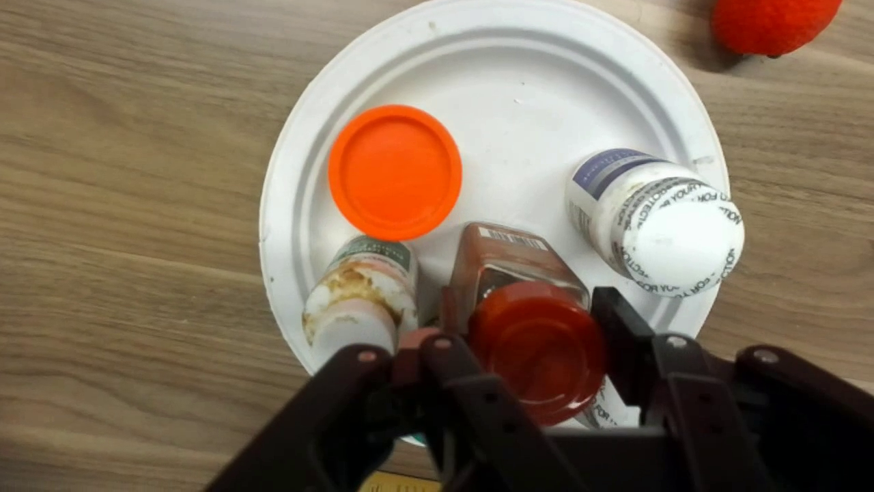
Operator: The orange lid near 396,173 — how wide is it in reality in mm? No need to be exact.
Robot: about 51 millimetres
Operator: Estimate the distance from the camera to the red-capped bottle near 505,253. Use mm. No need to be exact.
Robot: about 191 millimetres
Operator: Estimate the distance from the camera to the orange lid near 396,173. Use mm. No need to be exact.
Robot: about 189 millimetres
